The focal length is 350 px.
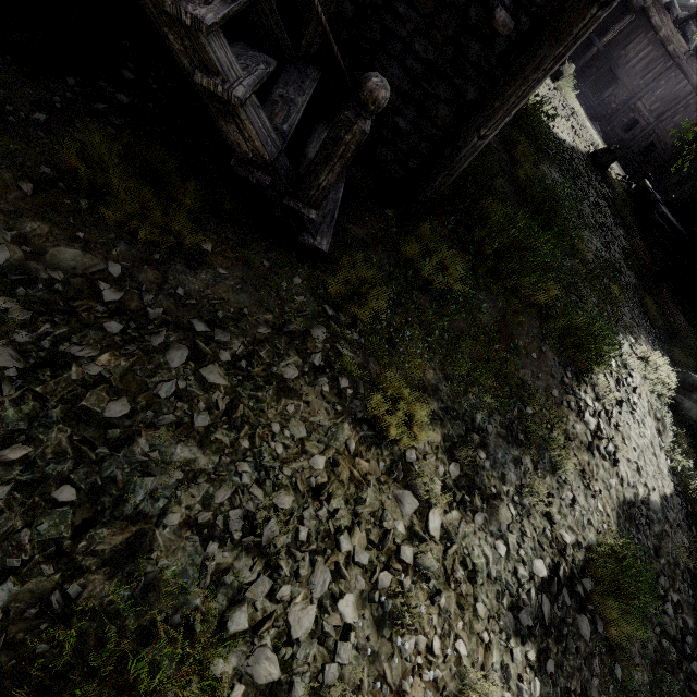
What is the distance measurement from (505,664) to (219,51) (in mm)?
5968

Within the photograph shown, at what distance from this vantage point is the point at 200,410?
9.27 ft

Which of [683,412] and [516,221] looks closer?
[516,221]

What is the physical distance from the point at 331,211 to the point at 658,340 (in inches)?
430

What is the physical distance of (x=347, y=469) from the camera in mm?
3320

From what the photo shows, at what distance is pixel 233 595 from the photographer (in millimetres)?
2420

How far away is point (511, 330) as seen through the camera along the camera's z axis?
5625 mm

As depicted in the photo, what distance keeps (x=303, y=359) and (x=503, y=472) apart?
302 centimetres

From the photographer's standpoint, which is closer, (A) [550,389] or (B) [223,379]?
(B) [223,379]

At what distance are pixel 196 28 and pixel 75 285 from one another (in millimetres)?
2099

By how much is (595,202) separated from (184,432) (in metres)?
15.0

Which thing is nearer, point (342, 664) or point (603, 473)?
point (342, 664)

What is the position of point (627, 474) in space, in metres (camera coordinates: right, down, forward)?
(4.77, 2.15, 5.95)

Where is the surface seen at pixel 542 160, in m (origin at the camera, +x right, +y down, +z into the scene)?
(5.45, -5.27, 9.77)

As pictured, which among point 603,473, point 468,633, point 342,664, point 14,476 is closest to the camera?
point 14,476

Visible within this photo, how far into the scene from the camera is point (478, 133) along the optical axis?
4.91 meters

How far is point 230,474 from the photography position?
2742mm

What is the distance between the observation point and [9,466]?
6.87ft

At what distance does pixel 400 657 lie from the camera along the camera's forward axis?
2.85 meters

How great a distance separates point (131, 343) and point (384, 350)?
267 cm

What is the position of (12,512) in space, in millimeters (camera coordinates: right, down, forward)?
(-1947, 950, 2020)

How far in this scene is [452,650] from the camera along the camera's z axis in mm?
3111

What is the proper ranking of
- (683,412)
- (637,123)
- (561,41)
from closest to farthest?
1. (561,41)
2. (683,412)
3. (637,123)
